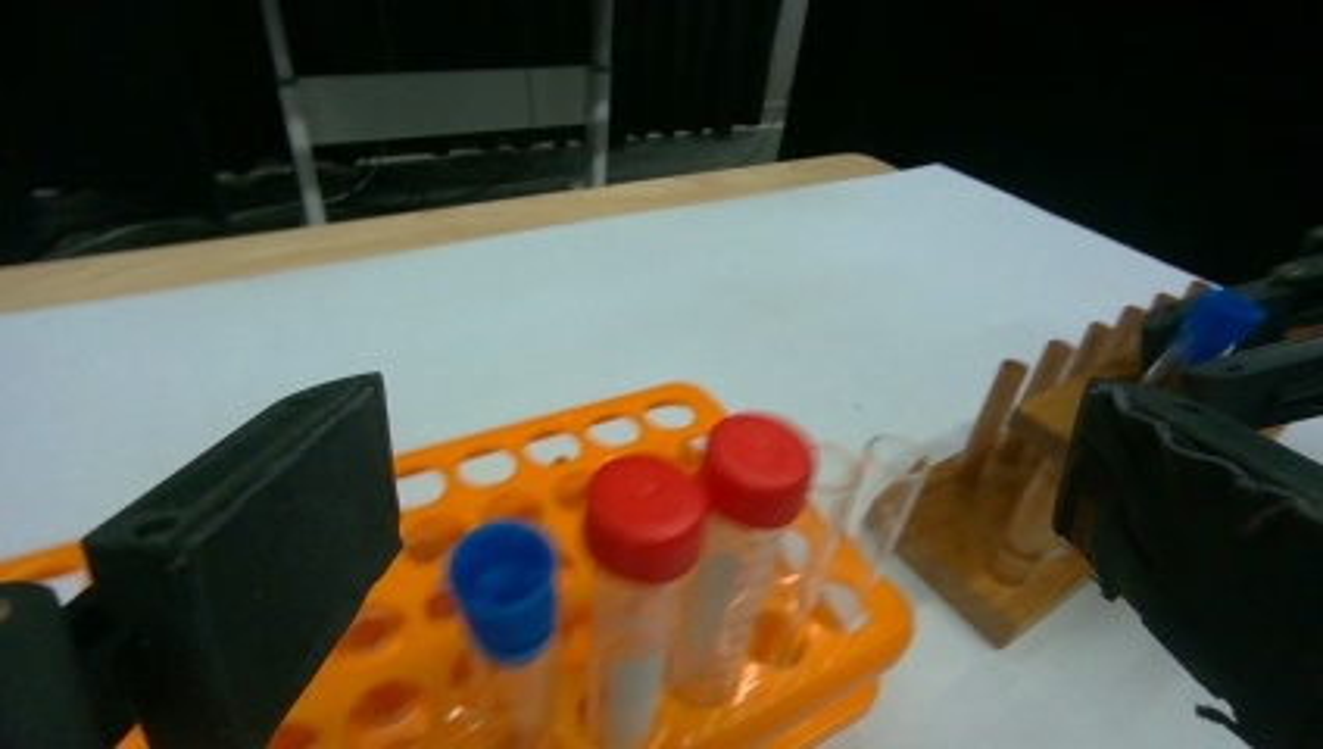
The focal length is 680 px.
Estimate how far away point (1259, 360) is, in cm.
18.6
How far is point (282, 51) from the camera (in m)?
1.402
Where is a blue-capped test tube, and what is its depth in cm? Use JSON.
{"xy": [503, 560], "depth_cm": 10.2}
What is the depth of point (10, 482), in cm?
24.9
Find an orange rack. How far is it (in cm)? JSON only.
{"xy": [388, 694], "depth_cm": 15.7}
